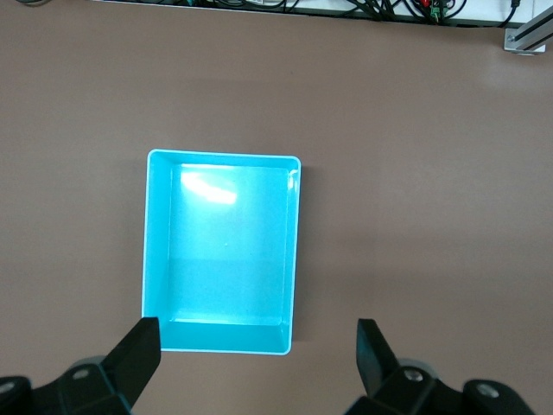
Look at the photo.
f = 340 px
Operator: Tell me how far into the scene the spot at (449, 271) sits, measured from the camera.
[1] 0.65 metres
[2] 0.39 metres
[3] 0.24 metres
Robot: [1]
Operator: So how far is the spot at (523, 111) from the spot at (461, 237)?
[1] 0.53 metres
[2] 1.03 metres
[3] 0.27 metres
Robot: [3]
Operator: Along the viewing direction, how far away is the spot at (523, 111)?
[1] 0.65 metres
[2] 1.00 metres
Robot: [1]
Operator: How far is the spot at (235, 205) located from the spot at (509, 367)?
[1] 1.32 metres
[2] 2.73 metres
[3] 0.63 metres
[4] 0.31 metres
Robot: [3]
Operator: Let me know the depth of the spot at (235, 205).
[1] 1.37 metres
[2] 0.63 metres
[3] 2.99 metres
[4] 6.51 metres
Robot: [2]
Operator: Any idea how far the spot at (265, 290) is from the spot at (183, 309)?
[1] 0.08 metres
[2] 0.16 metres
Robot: [2]
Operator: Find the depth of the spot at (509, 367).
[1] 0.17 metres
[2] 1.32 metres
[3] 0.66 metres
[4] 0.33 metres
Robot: [3]
